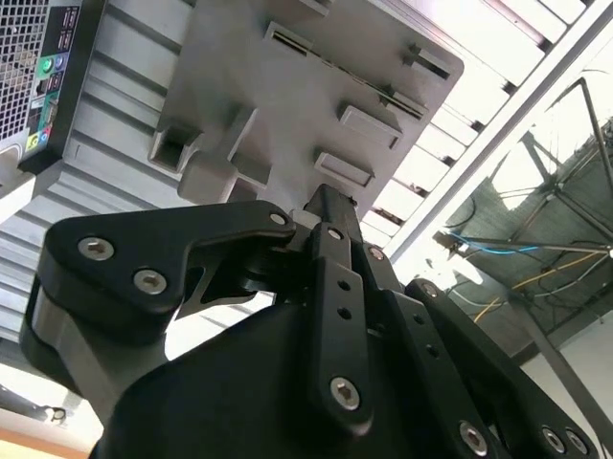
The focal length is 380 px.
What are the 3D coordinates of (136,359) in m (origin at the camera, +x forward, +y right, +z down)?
(0.071, -0.032, 0.025)

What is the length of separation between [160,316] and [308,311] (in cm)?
3.3

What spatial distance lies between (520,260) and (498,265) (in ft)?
0.26

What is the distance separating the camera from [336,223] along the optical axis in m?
0.14

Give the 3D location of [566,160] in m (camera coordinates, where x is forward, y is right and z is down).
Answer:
(1.220, 0.850, -0.216)

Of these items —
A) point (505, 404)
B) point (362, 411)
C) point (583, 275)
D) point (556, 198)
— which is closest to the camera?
point (362, 411)

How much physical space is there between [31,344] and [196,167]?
0.14 meters

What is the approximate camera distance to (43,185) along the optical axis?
0.34m

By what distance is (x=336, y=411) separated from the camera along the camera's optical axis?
0.06 meters

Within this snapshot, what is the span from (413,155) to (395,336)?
295 mm

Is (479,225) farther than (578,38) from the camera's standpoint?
Yes

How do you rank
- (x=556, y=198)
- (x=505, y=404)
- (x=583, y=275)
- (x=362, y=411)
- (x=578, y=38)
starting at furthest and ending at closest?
(x=583, y=275), (x=556, y=198), (x=578, y=38), (x=505, y=404), (x=362, y=411)

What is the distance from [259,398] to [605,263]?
171.0 cm

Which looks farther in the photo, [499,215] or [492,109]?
[499,215]

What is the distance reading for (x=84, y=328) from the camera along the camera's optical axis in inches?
2.82

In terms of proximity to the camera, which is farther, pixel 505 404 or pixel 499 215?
pixel 499 215

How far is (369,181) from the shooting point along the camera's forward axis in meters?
0.35

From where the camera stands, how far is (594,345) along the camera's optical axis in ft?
4.67

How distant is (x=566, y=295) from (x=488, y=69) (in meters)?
1.46

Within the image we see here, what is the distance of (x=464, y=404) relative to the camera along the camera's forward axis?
0.247ft

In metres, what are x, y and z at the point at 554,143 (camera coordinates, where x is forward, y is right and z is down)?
(1.196, 0.793, -0.264)

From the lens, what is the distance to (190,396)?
0.197ft

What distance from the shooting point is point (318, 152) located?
1.156 feet
